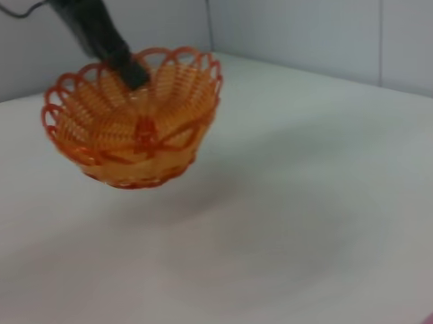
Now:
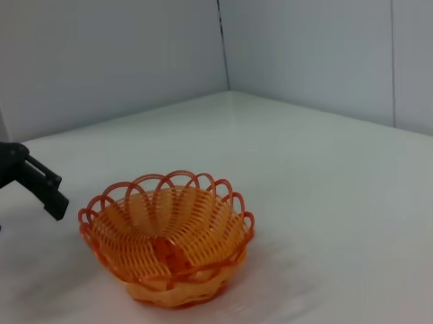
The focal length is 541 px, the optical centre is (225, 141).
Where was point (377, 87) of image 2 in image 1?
[363, 46]
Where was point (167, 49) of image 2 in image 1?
[148, 9]
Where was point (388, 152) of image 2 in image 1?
[373, 110]
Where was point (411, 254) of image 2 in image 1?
[396, 207]
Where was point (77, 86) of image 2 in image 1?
[56, 45]
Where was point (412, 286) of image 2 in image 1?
[397, 237]
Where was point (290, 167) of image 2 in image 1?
[274, 126]
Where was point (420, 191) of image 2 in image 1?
[405, 147]
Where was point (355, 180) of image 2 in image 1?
[340, 137]
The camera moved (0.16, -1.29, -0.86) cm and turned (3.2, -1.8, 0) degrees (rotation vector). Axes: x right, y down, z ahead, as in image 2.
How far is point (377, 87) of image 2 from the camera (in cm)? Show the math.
Match in image 1: (363, 46)
Lens distortion: small
With the camera's turn undone = (363, 46) rotated by (-3.2, 1.8, 0) degrees = (380, 76)
Shift in y = 76 − 87 = -11 px
Pixels from centre = 76 − 141 = -65 px
Depth = (focal length × move down − pixels from centre × move ahead) ÷ shift = (541 × (-1.29) − (-65) × (-0.86)) ÷ (-11) = (-697.89 − 55.9) ÷ (-11) = -753.79 ÷ (-11) = 68.5 cm
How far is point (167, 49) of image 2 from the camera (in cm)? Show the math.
Match in image 1: (148, 9)
Lens distortion: small
With the camera's turn undone = (148, 9) rotated by (-3.2, 1.8, 0) degrees = (166, 41)
Shift in y = 41 − 49 = -8 px, too small to triangulate
Depth ≈ 93.5 cm
